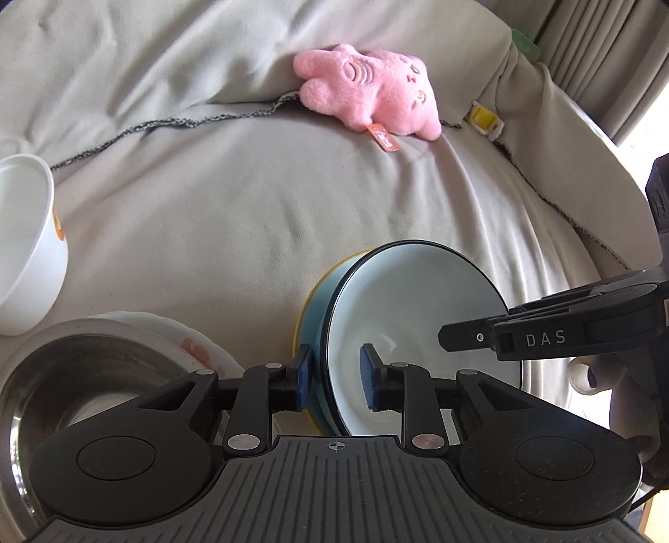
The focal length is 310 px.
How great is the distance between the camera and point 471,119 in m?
0.61

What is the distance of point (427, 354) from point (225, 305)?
0.15 m

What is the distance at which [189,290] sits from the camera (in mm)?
228

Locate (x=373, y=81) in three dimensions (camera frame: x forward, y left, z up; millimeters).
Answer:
(367, -52, 267)

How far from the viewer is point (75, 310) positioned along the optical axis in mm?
183

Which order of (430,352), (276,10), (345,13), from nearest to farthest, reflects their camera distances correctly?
(430,352) < (276,10) < (345,13)

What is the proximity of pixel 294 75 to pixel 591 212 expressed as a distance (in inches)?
25.27

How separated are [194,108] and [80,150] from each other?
0.521 ft

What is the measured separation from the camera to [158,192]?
0.26 m

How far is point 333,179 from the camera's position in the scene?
1.116 ft

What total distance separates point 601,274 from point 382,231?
57.3 centimetres

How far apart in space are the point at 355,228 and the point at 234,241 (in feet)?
0.40

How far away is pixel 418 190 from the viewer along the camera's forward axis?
37.6cm

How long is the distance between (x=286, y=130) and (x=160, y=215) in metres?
0.20

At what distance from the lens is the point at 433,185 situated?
40.0cm

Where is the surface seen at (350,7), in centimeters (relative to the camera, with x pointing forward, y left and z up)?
(32.7, -2.2, 38.9)

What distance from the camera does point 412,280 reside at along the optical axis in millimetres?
175

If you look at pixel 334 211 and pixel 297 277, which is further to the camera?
pixel 334 211

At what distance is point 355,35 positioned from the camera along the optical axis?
0.37 meters

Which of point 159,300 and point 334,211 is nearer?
point 159,300

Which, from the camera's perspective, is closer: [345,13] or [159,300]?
[159,300]

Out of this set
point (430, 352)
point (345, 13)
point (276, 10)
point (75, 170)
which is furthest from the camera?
point (345, 13)

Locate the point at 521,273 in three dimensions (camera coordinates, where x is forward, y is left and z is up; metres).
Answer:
(0.375, -0.256, 0.004)
